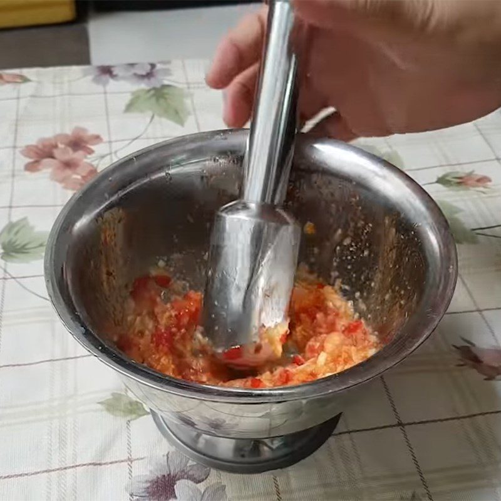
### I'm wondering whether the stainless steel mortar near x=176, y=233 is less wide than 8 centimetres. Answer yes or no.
no

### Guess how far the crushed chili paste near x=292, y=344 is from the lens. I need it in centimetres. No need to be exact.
about 39 centimetres

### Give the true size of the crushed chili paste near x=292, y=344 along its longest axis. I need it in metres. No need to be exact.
about 0.09 metres

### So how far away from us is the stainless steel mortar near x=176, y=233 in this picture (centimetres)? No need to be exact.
about 40 centimetres

